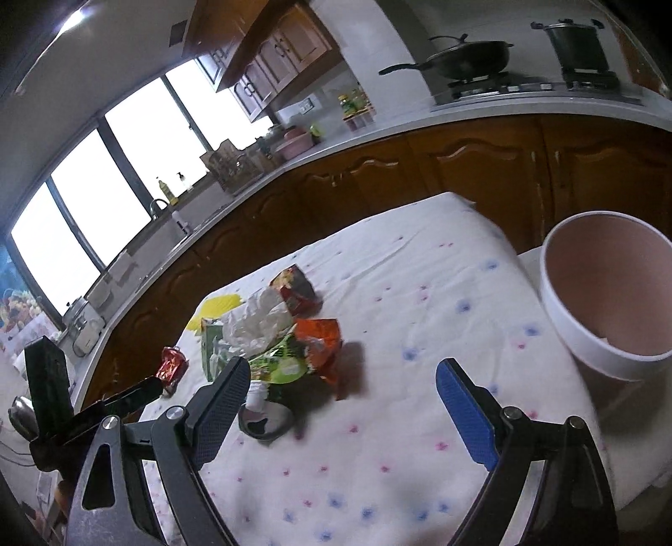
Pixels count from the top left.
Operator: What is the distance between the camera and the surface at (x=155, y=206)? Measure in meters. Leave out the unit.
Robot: 1.376
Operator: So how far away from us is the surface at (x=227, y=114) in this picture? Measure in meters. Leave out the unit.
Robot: 1.614
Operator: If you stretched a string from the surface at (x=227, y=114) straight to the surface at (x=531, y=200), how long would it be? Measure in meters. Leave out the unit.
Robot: 2.155
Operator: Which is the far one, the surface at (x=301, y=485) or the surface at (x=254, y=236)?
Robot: surface at (x=254, y=236)
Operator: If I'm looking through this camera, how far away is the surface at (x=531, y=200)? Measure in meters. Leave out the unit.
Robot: 0.545
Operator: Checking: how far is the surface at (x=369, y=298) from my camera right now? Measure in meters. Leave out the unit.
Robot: 0.308
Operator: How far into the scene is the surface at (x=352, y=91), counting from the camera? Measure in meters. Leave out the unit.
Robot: 1.185
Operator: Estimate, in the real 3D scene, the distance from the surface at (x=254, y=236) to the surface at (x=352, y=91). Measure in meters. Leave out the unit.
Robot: 1.028
